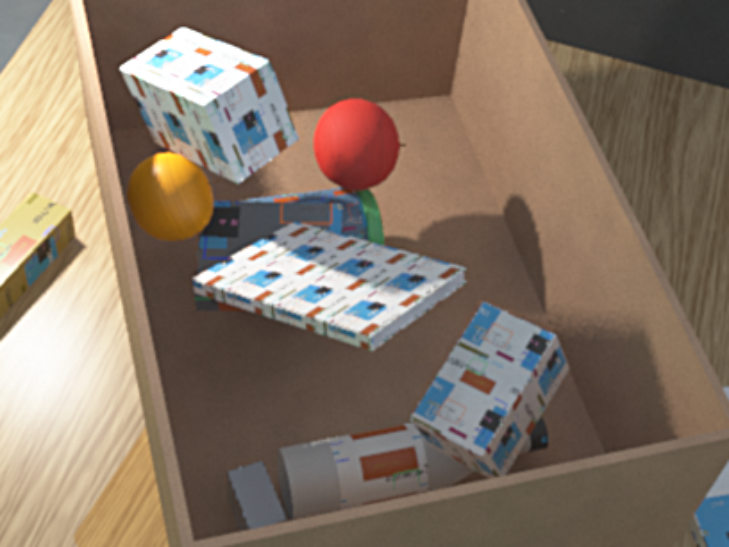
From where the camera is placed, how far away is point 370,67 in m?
1.284

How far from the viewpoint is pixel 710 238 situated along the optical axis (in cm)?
124.8

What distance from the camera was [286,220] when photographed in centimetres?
105.6

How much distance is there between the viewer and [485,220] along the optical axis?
123.1cm

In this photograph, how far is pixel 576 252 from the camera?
106.4cm

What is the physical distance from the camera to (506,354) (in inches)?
36.54

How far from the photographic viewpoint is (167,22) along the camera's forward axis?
1174 mm

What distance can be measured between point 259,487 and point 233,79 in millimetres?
323

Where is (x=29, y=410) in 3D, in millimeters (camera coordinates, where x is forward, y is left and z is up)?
(1050, 288, -119)

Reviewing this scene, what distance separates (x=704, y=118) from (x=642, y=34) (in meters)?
0.123

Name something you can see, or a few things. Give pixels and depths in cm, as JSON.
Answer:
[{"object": "book", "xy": [331, 283], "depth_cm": 93.3}, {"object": "box", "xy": [211, 104], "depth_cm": 92.8}]

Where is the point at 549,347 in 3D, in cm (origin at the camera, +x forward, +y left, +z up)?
(92.2, -14.5, -5.8)

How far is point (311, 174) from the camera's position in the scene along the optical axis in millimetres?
1251

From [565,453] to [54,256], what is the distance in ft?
1.682
